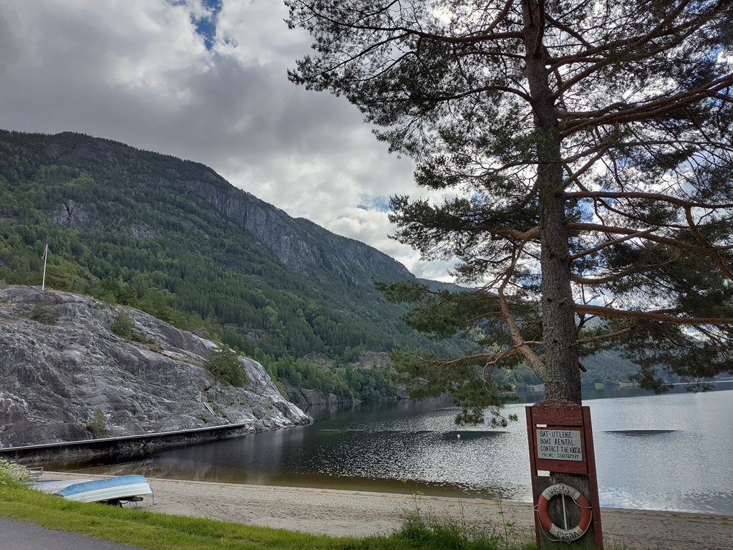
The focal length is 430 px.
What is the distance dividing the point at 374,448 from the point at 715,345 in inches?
1286

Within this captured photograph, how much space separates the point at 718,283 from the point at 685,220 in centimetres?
212

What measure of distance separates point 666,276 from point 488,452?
28.8m

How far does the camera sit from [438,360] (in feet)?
37.6

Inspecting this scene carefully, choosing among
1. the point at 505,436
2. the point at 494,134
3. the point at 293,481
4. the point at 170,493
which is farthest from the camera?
the point at 505,436

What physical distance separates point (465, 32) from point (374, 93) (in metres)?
2.14

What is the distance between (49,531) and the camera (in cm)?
639

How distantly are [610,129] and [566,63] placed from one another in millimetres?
1640

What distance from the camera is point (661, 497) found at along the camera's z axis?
64.8ft

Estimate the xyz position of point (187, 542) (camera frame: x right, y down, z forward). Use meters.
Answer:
(-2.47, 3.69, 6.00)

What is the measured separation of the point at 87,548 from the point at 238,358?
5595 cm

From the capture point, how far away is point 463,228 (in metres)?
8.36

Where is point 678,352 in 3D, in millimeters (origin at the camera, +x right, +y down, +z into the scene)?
(7496, 1867, 10445)

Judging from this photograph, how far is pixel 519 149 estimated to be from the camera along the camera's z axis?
638cm

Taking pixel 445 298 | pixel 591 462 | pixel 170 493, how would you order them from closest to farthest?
pixel 591 462 → pixel 445 298 → pixel 170 493

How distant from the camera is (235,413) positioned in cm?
5250

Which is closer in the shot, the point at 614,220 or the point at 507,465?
the point at 614,220

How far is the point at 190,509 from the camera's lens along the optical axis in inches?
563

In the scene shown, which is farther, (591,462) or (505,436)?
(505,436)

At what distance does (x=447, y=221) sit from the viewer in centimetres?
827

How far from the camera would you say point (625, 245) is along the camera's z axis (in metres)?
9.19

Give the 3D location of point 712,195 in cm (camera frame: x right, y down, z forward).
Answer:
(528, -121, 663)

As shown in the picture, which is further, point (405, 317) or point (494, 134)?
point (405, 317)
